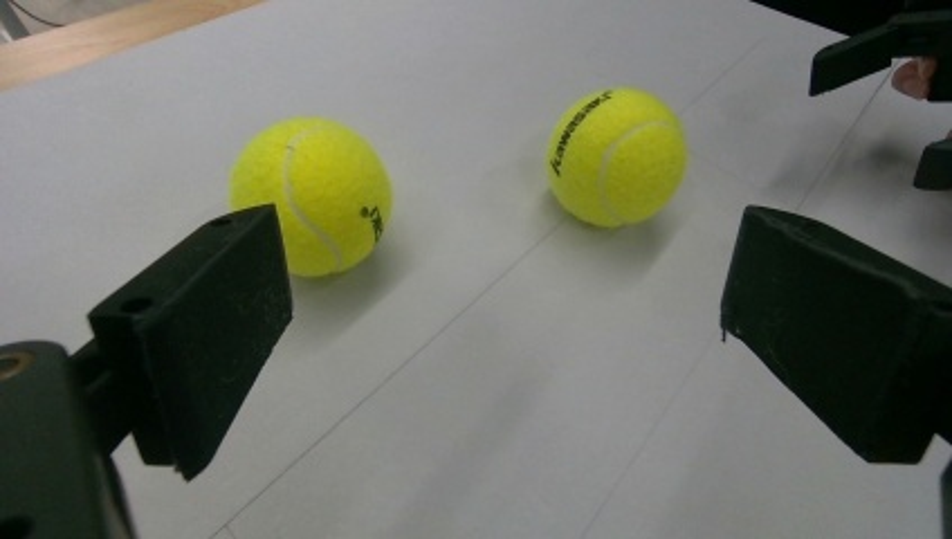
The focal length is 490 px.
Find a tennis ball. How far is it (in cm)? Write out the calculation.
Location: (308, 167)
Edges: (261, 131), (369, 252)
Span in pixels = sqrt((369 - 261)^2 + (252 - 131)^2) = 162 px
True span ≈ 6.2 cm
Depth = focal length * true span / span in pixels = 490 * 6.2 / 162 = 18.8 cm
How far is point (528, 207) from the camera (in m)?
0.265
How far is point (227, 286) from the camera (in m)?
0.075
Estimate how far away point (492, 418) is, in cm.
19.2
